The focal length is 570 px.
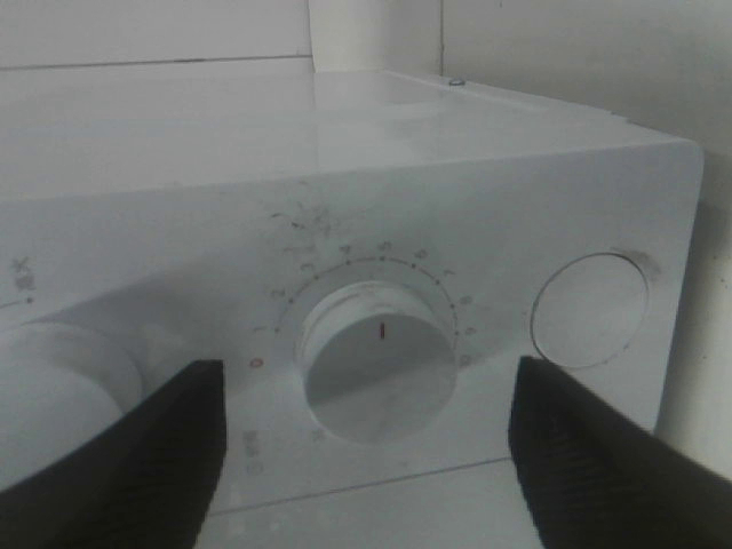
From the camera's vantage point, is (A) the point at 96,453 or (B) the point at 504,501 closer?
(A) the point at 96,453

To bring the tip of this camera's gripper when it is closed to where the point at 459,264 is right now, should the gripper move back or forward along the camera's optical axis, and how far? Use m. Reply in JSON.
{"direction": "forward", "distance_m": 0.022}

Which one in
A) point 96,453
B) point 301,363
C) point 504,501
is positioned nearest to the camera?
point 96,453

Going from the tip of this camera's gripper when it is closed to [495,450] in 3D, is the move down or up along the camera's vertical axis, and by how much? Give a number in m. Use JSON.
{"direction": "down", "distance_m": 0.026}

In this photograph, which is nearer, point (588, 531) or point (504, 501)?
point (588, 531)

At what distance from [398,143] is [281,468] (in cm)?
9.3

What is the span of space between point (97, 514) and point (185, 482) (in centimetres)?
3.2

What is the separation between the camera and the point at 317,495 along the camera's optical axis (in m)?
0.160

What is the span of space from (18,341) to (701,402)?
191 mm

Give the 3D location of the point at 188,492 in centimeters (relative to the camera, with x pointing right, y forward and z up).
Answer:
(-3.1, 9.9, -4.1)

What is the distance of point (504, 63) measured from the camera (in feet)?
0.945

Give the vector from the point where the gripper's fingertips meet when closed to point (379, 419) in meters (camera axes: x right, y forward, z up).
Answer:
(0.003, 0.015, -0.008)

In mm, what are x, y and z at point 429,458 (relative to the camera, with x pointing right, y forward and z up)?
(18, 163, -58)

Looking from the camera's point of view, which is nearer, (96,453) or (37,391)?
(96,453)

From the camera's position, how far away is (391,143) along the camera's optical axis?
157mm

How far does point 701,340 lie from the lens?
7.07 inches

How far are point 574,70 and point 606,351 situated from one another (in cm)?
12.3

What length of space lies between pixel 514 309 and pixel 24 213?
0.116m

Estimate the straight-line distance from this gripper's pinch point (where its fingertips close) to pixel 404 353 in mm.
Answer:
15

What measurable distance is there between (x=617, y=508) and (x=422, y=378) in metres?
0.060

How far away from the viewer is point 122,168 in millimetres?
139

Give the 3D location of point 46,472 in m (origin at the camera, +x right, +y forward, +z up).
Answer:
(-0.042, 0.076, -0.029)

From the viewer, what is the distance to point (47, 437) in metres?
0.119

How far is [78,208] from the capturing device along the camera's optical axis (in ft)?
0.393

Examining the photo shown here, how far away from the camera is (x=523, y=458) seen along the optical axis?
0.373 ft

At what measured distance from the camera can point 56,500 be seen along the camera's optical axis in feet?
0.226

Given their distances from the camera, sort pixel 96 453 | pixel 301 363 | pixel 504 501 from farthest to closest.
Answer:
pixel 504 501
pixel 301 363
pixel 96 453
